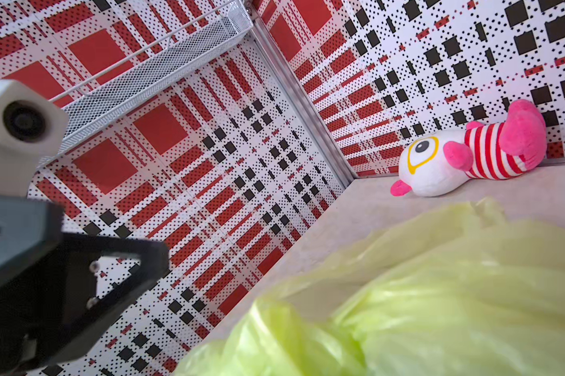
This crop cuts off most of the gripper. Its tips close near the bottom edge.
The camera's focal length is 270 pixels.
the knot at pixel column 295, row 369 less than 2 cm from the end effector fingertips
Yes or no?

no

